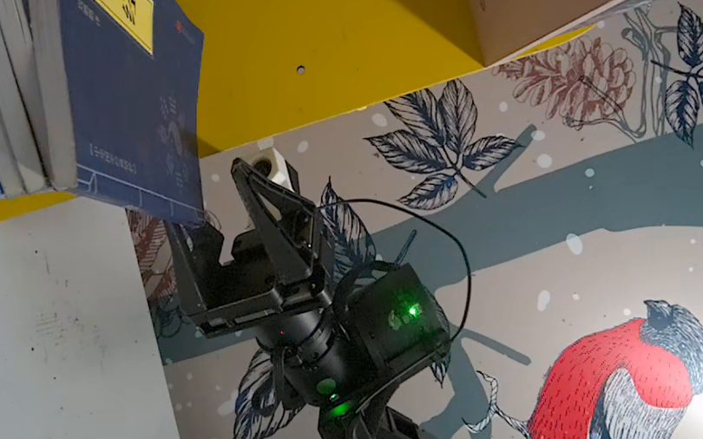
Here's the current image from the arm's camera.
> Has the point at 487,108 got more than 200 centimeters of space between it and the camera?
nope
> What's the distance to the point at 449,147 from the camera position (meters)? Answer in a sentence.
In camera coordinates, the point at 449,147 has a depth of 0.778 meters.
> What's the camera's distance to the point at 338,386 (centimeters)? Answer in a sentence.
Measured from the camera, the point at 338,386 is 45.2 centimeters away.
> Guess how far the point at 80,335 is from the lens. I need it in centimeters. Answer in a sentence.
The point at 80,335 sits 53.8 centimeters from the camera.
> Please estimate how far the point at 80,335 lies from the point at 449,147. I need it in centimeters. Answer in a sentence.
The 3D distance between the point at 80,335 and the point at 449,147 comes to 49.1 centimeters.
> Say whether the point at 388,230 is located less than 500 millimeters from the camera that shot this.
nope
